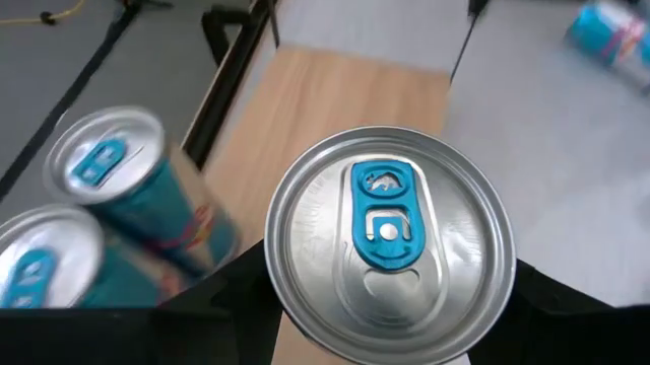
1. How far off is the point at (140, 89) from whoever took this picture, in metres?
about 1.618m
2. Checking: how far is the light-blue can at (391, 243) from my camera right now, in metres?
about 0.072m
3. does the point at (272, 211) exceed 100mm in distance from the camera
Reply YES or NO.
NO
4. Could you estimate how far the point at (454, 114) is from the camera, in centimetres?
about 38.3cm
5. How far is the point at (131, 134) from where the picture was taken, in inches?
about 6.0in
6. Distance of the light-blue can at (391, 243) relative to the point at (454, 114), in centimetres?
about 35.2cm
